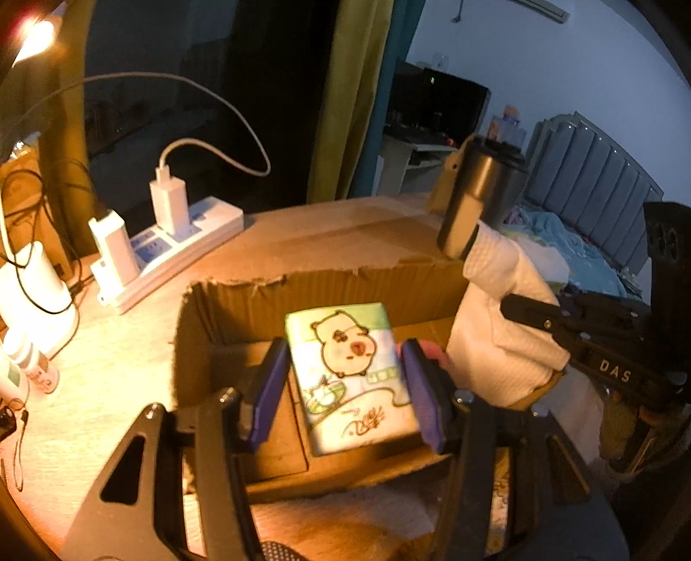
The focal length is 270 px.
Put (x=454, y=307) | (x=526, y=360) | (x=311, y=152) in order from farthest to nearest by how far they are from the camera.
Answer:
1. (x=311, y=152)
2. (x=454, y=307)
3. (x=526, y=360)

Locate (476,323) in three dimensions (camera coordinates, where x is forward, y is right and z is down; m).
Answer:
(0.191, 0.106, 0.036)

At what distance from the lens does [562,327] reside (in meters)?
0.115

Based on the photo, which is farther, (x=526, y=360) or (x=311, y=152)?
(x=311, y=152)

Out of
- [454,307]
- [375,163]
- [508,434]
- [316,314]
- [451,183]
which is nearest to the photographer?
[508,434]

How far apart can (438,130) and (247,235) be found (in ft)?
5.170

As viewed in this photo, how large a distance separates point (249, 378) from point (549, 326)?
168 millimetres

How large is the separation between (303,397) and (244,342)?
0.112 m

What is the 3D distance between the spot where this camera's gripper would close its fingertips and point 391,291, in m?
0.084

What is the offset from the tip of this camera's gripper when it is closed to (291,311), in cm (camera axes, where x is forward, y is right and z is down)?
(5.2, -3.6, -1.2)

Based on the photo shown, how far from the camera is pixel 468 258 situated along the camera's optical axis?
0.532ft

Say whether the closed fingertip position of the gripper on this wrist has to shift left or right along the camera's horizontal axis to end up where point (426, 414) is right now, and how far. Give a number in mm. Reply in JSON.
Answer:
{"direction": "right", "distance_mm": 28}

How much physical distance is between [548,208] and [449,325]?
199.9 cm

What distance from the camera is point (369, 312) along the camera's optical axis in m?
0.119

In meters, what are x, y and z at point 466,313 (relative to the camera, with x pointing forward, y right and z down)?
(0.205, 0.103, 0.029)

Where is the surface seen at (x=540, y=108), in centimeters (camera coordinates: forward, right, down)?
(117.3, 138.8, -119.9)

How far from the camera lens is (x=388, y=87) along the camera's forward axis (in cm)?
75.4

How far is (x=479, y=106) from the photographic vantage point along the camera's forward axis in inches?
46.98

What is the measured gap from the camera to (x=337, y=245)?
321 mm

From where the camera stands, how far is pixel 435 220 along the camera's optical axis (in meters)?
0.422

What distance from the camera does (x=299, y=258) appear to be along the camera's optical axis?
0.958 feet

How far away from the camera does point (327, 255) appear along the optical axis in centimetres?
30.5

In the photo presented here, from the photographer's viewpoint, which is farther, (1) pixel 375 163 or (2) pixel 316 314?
(1) pixel 375 163

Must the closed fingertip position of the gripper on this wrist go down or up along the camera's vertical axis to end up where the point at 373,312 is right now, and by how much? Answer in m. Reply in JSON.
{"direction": "up", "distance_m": 0.020}

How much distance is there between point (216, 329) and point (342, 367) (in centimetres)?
11.3

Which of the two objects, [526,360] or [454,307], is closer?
[526,360]

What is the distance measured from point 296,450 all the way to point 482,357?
14.7 cm
